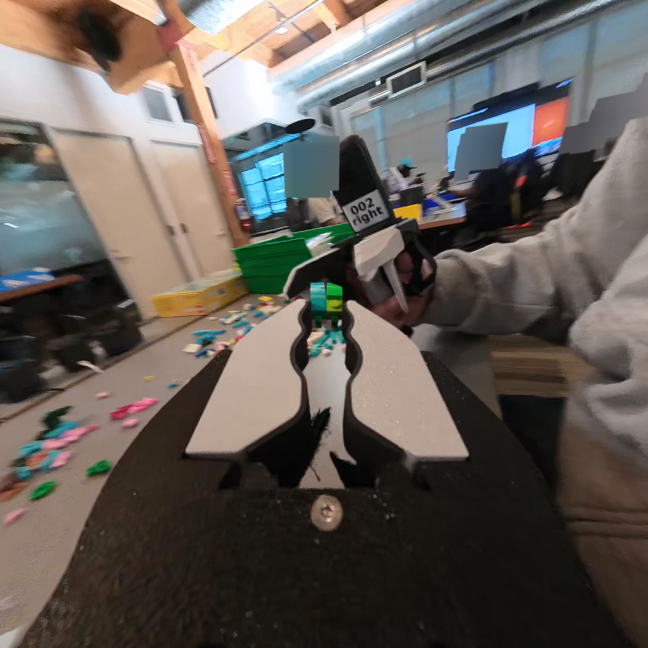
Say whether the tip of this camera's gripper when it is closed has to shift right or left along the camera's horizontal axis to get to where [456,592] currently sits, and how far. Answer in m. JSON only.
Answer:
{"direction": "right", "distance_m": 0.020}

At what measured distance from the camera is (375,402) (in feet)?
0.249

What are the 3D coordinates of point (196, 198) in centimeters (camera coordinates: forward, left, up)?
(471.5, 221.0, 218.0)

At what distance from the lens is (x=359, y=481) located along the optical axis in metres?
0.180

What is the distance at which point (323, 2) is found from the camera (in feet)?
11.065

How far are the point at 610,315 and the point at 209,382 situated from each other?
23.0 cm

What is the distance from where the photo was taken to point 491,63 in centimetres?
483.4

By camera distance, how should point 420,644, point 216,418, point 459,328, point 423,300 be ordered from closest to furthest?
point 420,644
point 216,418
point 423,300
point 459,328

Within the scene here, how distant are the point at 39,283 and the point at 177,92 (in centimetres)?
468.4

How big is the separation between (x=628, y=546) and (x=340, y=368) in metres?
0.235

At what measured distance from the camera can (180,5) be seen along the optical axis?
2.226m

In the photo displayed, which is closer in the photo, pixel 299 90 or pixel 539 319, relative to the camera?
pixel 539 319

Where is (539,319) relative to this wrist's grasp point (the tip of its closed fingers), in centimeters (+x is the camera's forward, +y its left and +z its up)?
(16.0, -24.0, -0.4)

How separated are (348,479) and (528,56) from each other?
7335 millimetres

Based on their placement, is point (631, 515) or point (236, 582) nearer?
point (236, 582)

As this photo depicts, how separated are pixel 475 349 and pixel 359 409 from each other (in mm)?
267

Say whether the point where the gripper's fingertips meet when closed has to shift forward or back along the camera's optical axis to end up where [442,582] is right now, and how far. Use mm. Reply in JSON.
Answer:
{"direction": "back", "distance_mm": 102}

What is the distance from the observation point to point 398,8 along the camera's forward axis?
133.08 inches

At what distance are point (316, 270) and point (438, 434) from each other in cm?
15.6

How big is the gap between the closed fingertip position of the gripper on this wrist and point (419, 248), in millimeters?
108

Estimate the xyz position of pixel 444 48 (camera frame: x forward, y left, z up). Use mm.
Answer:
(4581, -2039, 4644)

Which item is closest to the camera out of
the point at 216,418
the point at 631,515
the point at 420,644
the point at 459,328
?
the point at 420,644

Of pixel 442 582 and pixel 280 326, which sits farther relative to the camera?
pixel 280 326

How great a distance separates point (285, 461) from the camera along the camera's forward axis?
0.073m

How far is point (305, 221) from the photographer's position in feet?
6.665

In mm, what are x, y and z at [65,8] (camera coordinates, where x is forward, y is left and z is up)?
(2903, 2759, 3371)

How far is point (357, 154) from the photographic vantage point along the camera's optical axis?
23.9cm
